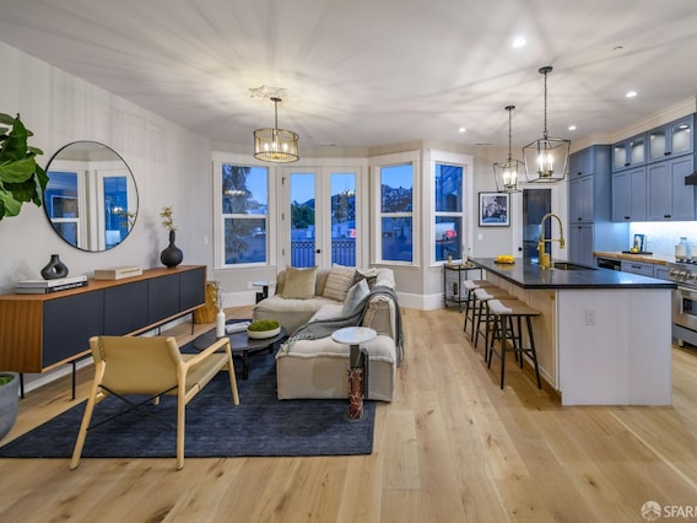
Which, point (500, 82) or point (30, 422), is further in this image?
point (500, 82)

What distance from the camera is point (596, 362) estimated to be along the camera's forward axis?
2.92 meters

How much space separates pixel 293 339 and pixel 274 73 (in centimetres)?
252

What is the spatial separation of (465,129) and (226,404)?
498 cm

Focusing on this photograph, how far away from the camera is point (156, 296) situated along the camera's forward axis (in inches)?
159

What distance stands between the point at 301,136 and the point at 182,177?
6.25 ft

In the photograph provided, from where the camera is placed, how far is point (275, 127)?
535cm

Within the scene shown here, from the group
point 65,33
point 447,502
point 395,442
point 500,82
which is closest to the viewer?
point 447,502

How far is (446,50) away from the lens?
128 inches

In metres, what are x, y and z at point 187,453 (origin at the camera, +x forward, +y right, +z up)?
(2.21, -0.95, -1.13)

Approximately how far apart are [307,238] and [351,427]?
15.5 feet

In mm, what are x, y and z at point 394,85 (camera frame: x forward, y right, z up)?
(4005, 471, 1828)

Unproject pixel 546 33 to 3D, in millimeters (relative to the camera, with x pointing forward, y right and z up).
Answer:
(3020, 1517, 1750)

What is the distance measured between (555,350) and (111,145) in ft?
15.7

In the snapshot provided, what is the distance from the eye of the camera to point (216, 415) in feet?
8.85

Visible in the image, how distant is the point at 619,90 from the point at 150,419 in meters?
5.50

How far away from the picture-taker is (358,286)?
3621mm

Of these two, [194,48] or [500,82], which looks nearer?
[194,48]

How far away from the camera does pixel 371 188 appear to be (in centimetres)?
683

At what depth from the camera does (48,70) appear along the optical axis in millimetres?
3348

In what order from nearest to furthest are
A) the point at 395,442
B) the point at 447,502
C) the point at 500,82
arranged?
1. the point at 447,502
2. the point at 395,442
3. the point at 500,82

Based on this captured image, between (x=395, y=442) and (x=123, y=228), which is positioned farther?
(x=123, y=228)

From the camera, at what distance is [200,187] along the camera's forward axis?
5.96m
